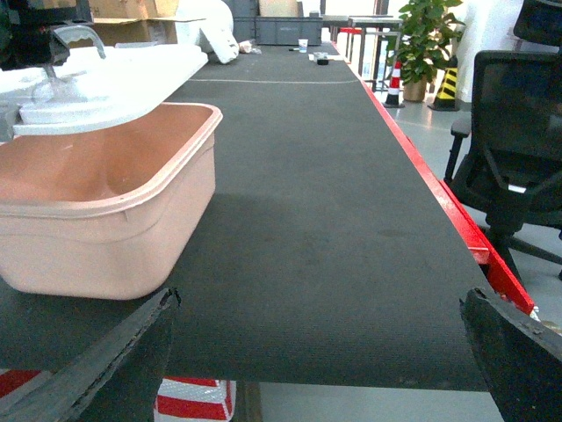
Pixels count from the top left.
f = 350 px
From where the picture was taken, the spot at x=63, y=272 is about 36.1 centimeters away.
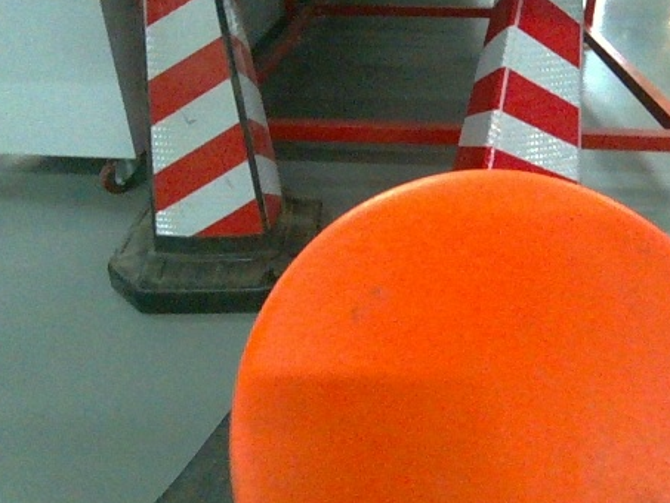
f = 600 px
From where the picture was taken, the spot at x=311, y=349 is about 7.8 centimeters away.
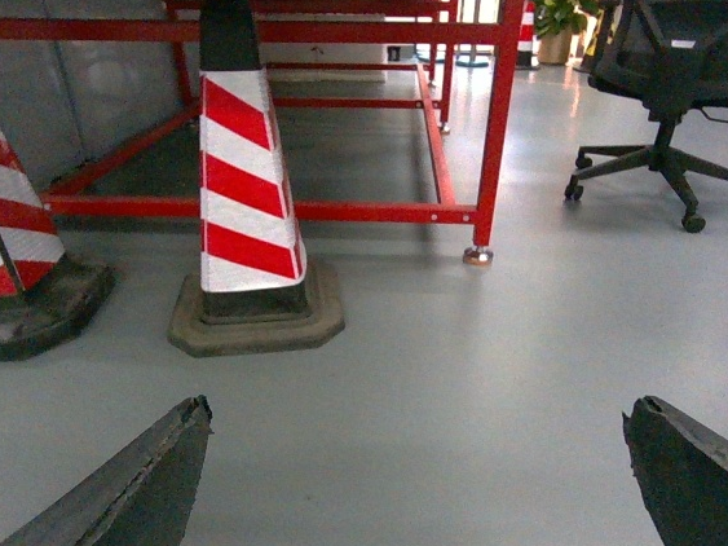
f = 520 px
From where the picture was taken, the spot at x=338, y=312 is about 113.1 centimeters away.
